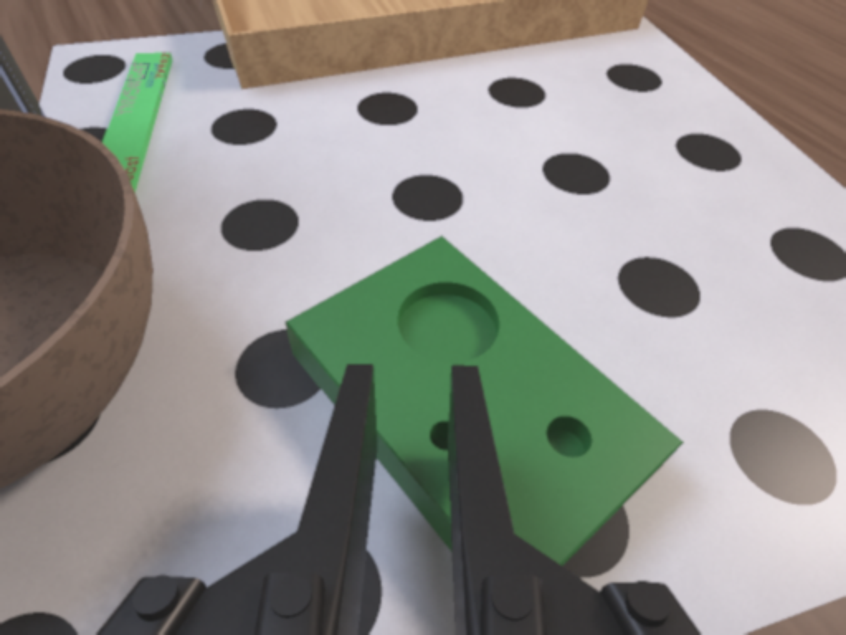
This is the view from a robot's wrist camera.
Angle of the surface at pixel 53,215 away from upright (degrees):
26 deg
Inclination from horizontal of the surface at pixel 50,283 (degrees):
0 deg
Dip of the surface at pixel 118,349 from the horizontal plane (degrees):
77 deg
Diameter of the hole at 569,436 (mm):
10 mm
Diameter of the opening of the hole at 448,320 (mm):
26 mm
